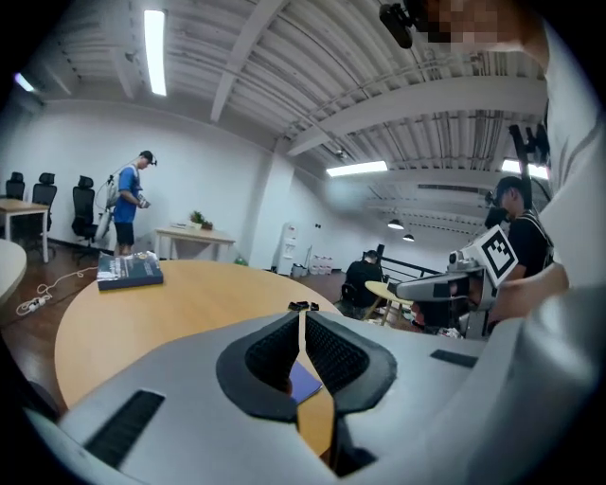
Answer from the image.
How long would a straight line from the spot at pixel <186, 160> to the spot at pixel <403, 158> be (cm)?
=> 407.2 cm.
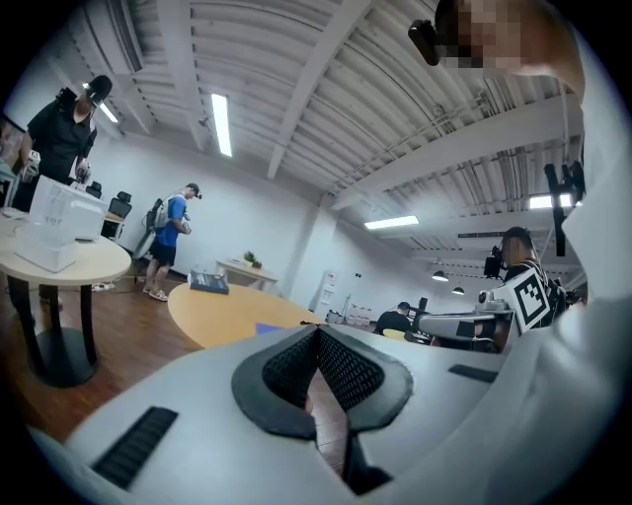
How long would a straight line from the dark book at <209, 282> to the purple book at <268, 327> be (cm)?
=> 51.8 cm.
